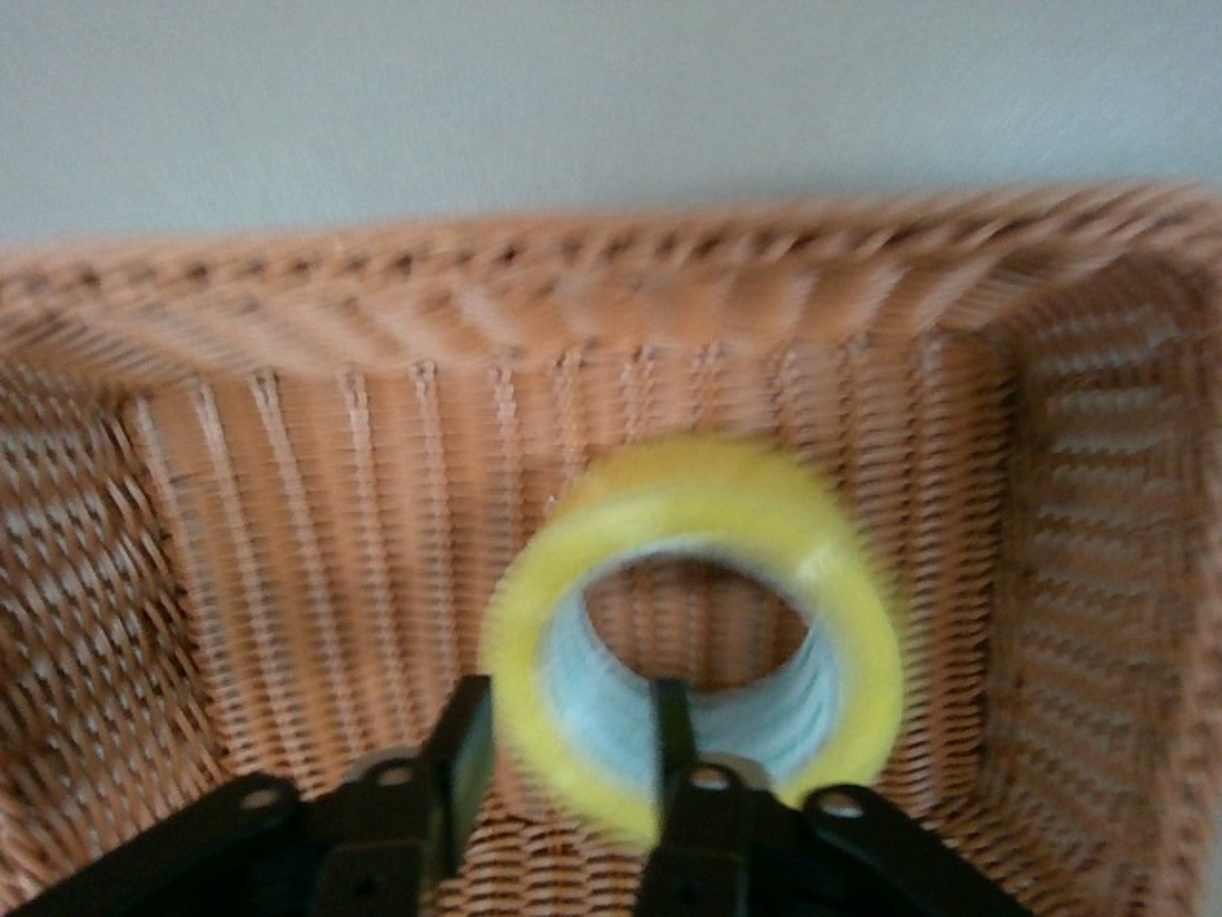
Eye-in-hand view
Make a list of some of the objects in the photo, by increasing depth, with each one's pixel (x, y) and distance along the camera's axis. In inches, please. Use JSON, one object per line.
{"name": "yellow tape roll", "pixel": [577, 721], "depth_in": 8.8}
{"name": "brown wicker basket", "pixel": [264, 503], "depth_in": 9.5}

